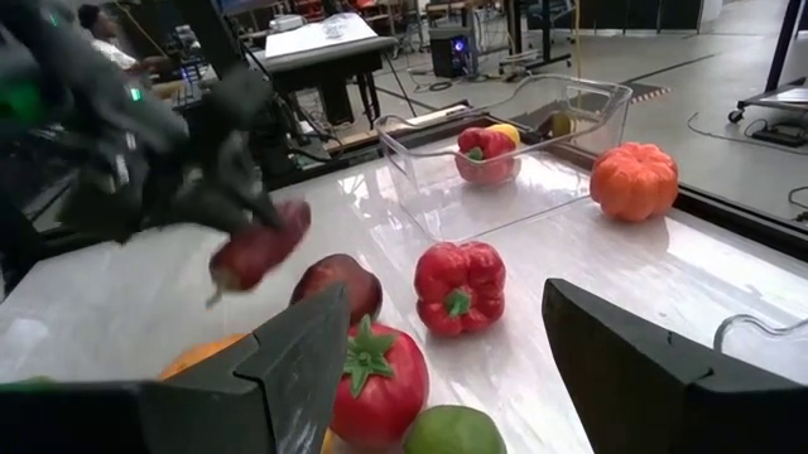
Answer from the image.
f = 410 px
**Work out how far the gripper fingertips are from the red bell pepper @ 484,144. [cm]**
I estimate 44.8 centimetres.

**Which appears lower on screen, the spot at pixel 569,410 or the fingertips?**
The spot at pixel 569,410 is lower in the photo.

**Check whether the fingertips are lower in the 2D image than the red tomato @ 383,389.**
No.

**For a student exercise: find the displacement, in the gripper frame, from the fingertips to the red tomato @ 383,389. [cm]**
Should be 2.5 centimetres left, 10.6 centimetres down and 8.5 centimetres forward.

